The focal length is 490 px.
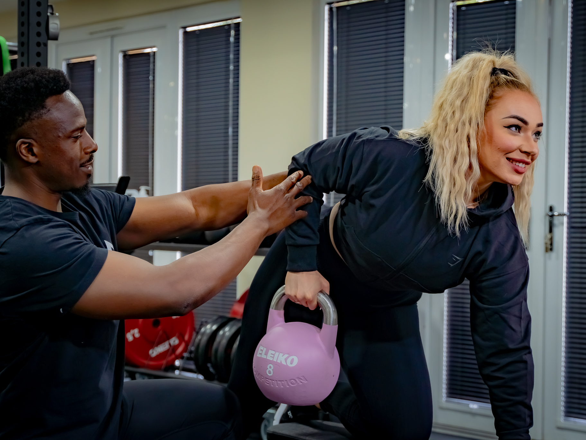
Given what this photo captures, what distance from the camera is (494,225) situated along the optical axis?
1.46m

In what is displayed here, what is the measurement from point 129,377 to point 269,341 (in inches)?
93.5

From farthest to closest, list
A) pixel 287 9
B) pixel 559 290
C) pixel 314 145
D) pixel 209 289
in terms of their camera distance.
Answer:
pixel 287 9 → pixel 559 290 → pixel 314 145 → pixel 209 289

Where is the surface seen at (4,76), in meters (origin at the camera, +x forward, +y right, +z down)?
(1.21, -0.71, -0.35)

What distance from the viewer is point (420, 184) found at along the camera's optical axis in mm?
1472

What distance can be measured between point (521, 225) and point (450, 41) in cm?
191

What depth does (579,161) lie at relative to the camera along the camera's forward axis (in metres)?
2.84

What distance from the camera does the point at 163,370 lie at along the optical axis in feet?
11.4

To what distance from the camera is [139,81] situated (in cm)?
432

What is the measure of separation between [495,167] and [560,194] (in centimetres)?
173

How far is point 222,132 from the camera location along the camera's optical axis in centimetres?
397

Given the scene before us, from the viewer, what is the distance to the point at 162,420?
140 cm

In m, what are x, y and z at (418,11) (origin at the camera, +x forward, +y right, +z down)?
(3.16, 0.82, -1.35)

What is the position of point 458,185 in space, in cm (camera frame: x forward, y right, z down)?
(138, 47, -10)

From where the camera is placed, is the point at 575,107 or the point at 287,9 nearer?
the point at 575,107

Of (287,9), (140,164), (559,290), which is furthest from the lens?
(140,164)

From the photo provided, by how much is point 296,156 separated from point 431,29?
1978mm

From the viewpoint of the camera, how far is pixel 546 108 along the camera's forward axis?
2.87m

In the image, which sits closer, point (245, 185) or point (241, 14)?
point (245, 185)

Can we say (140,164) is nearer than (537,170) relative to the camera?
No

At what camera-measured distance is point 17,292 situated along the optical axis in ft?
3.52

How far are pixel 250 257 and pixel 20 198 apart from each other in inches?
23.0

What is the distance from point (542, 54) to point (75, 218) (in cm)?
274
